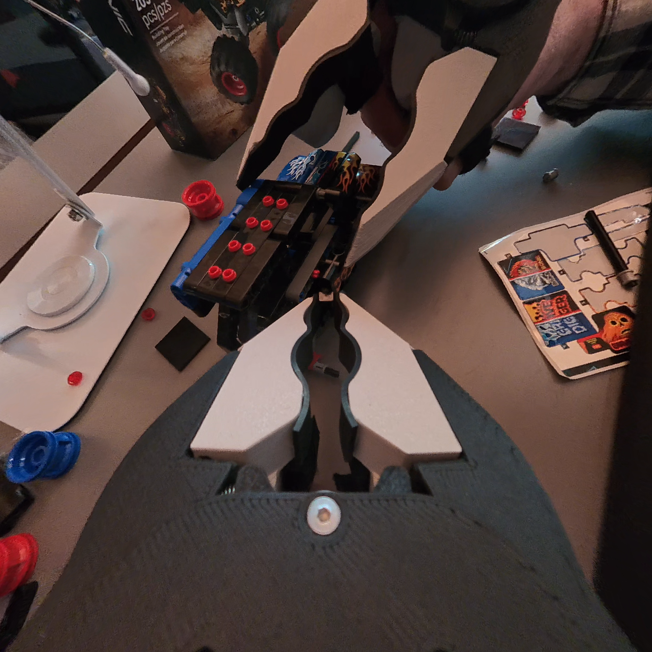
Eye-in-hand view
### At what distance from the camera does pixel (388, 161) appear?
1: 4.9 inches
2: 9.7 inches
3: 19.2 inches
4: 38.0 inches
1

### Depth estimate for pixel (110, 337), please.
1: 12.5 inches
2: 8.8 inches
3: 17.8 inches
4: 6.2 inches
2

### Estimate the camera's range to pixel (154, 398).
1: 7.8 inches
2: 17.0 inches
1

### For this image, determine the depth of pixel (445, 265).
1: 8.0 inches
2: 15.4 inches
1

